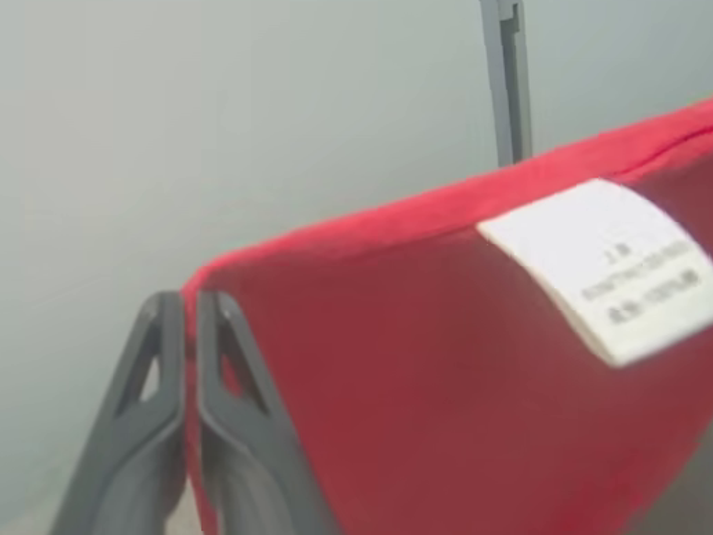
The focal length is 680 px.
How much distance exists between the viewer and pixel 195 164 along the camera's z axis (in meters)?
0.714

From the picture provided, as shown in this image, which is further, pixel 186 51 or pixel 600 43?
pixel 600 43

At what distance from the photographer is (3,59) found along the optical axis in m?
0.567

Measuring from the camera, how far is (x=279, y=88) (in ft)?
2.439

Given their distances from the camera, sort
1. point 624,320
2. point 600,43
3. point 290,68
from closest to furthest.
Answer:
point 624,320 < point 290,68 < point 600,43

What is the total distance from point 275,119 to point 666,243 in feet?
2.211

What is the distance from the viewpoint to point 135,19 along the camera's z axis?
628 millimetres

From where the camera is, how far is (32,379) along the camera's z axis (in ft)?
2.245

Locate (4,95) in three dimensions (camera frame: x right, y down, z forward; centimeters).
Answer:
(-32.2, -16.1, 57.7)

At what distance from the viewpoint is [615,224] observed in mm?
114

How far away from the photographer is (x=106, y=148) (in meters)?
0.652

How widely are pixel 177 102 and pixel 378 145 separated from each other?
0.266 metres

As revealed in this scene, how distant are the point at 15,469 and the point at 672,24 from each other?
3.324 feet

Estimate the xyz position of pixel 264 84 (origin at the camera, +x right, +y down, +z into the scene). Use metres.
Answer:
(-0.099, -0.198, 0.730)

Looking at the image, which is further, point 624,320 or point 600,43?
point 600,43

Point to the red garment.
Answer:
(493,411)

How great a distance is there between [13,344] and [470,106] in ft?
2.054

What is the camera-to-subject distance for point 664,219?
0.378ft
